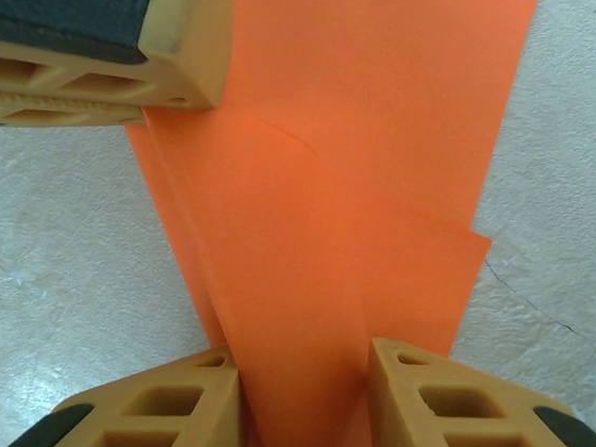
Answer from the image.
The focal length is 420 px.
Tell me how far into the scene pixel (368, 62) sits, measured from the camera. Answer: ~10.5 cm
how about pixel (318, 88), is it farther than 20 cm from the camera
Write 1 for yes and 0 for no. Answer: 0
How far into the scene is pixel (514, 214), counting from the camera? Answer: ~10.4 cm
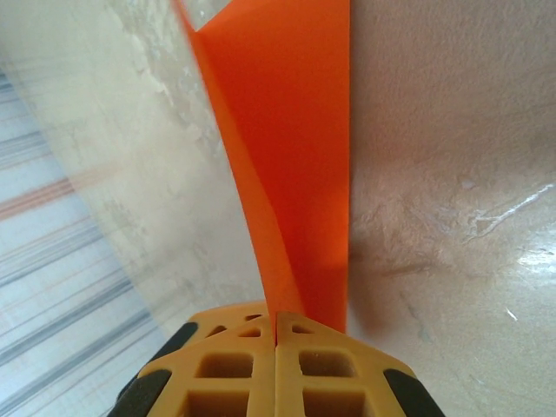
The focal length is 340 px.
Tell me how far into the scene pixel (268, 124) sits, measured from the camera. Answer: ~14.1 cm
how about pixel (16, 78), is it farther than 39 cm from the camera
Write 1 for yes and 0 for no. Answer: 1
How far into the scene is pixel (373, 344), counting from the camera? Answer: ~17.4 cm
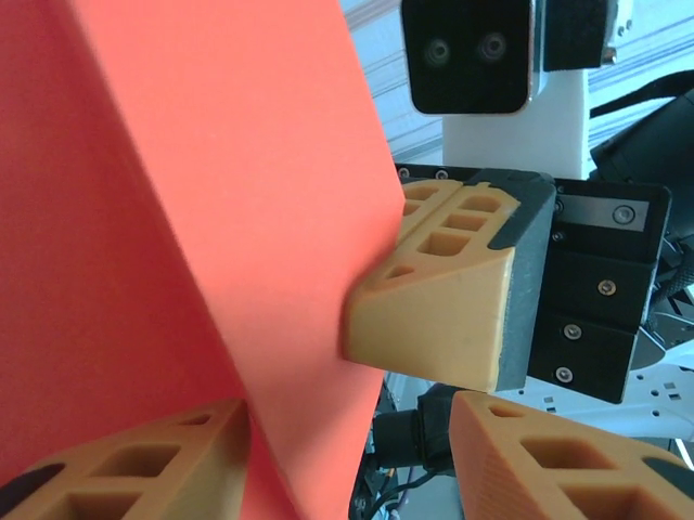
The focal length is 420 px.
Tell me how far into the scene pixel (274, 270) sits, measured from the camera. Answer: ~6.5 cm
how about pixel (221, 269), is it farther than 11 cm from the camera
Write 1 for yes and 0 for no. Answer: 0
How far into the scene is pixel (613, 384), counting from the camera? Answer: ~13.0 cm
